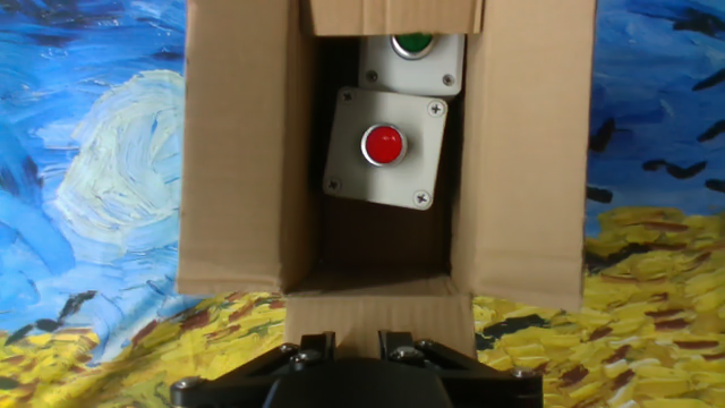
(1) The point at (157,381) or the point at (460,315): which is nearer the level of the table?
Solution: It's the point at (157,381).
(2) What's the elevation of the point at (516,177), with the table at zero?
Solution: It's 15.0 cm up.
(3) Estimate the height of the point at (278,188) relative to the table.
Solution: Its height is 14.4 cm.
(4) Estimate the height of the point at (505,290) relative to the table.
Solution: Its height is 14.8 cm.
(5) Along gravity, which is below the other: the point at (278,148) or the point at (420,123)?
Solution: The point at (420,123) is lower.
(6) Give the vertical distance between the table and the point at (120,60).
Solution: It's 0.0 cm up.
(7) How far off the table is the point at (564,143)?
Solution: It's 16.2 cm up.
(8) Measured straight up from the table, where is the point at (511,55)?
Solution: Its height is 14.3 cm.
